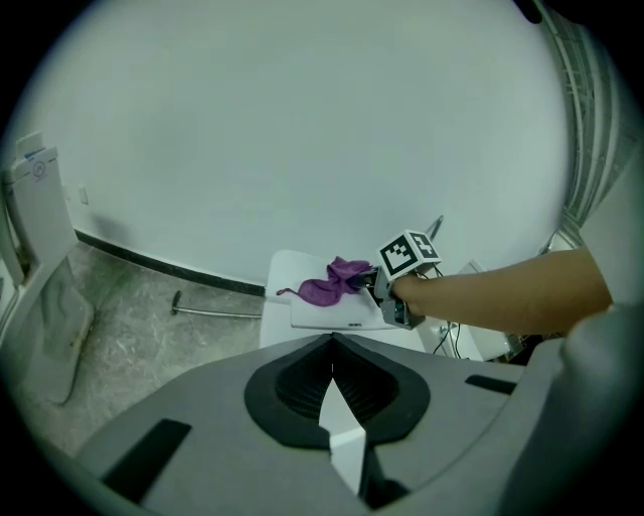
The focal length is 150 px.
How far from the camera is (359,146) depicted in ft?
1.40

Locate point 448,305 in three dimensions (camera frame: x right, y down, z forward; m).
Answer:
(0.188, 0.073, 0.195)

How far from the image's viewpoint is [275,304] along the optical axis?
10.74 inches

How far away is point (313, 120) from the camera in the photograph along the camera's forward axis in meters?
0.36

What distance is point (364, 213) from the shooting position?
594mm

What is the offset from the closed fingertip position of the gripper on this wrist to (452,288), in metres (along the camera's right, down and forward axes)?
(0.185, -0.007, 0.085)

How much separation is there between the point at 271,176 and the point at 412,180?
0.53 meters

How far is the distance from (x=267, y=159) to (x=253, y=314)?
2.326 feet

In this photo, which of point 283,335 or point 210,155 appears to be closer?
point 283,335

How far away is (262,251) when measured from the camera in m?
0.63

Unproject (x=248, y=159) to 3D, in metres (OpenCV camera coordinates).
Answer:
(-0.252, -0.316, 0.403)

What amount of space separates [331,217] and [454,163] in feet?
1.93

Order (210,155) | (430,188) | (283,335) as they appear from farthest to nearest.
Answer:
(430,188) → (210,155) → (283,335)

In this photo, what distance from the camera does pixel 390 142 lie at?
1.390ft

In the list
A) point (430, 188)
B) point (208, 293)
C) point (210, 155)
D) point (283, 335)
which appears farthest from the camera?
point (208, 293)

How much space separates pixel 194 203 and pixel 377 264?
880 mm

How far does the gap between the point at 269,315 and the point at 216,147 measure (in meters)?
0.52

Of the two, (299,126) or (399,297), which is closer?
(399,297)

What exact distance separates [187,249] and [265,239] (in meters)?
0.39

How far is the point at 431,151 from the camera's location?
444 mm

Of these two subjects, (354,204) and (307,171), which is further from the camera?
(354,204)

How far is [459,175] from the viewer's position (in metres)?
0.51

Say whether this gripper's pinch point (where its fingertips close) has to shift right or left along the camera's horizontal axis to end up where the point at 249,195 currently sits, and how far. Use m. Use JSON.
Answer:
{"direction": "left", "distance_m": 0.282}

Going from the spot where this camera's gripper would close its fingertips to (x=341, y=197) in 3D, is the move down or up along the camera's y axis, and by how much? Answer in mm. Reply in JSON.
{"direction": "up", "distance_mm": 283}

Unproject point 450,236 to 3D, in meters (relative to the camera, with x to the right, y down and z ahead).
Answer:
(0.718, -0.133, 0.745)

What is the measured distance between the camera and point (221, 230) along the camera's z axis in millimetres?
539

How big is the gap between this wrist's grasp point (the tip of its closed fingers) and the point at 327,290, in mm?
242
